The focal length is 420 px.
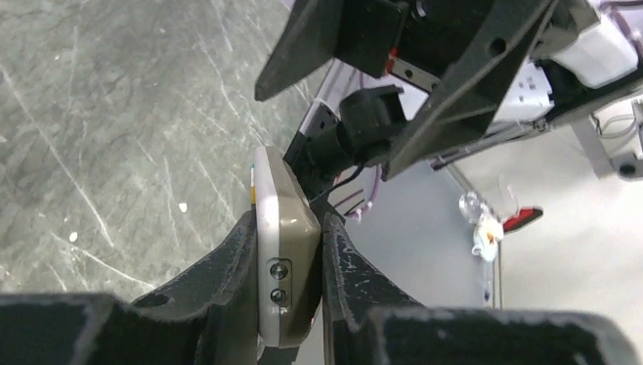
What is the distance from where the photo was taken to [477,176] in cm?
101.2

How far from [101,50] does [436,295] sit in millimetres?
594

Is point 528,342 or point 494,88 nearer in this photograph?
point 528,342

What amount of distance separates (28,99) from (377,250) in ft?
1.526

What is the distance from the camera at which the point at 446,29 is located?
244mm

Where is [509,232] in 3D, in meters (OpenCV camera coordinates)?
(0.460, 0.121, 1.039)

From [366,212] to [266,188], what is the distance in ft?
1.697

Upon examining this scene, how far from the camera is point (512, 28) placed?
0.192m

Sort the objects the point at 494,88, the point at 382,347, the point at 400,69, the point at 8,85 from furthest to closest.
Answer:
the point at 8,85
the point at 400,69
the point at 494,88
the point at 382,347

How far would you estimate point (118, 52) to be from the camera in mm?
435

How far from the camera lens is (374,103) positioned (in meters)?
0.499

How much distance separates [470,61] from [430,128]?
3.7 cm

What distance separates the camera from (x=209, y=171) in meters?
0.463

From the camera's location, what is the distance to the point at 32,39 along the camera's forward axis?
373mm

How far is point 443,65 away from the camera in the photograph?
0.857 ft

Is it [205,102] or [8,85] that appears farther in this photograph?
[205,102]

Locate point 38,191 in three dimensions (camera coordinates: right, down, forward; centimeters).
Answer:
(-22.8, 0.7, 33.4)

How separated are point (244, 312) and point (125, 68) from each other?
0.436m

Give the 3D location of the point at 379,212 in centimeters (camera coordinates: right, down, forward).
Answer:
(9.1, 4.7, 66.6)

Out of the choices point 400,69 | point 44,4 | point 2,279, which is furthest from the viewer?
point 44,4

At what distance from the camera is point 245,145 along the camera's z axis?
51.6 cm

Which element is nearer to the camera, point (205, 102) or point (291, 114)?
point (205, 102)

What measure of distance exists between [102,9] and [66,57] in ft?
0.264
